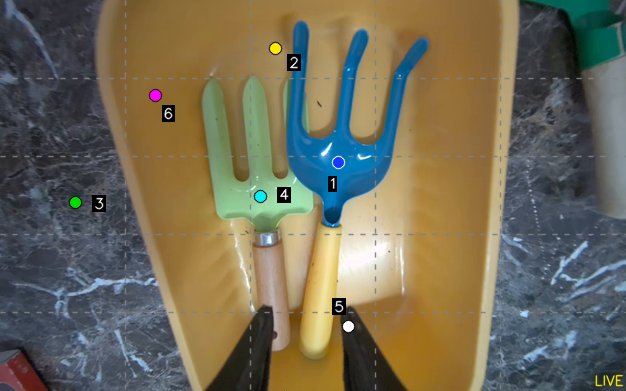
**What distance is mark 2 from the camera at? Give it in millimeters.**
143 millimeters

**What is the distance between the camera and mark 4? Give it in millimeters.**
160 millimeters

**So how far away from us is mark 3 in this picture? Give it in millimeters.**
178 millimeters

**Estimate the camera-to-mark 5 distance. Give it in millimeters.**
82 millimeters

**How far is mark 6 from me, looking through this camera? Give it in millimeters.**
113 millimeters

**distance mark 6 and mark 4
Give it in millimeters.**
81 millimeters

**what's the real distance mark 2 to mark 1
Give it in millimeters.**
81 millimeters

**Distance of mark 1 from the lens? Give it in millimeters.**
144 millimeters

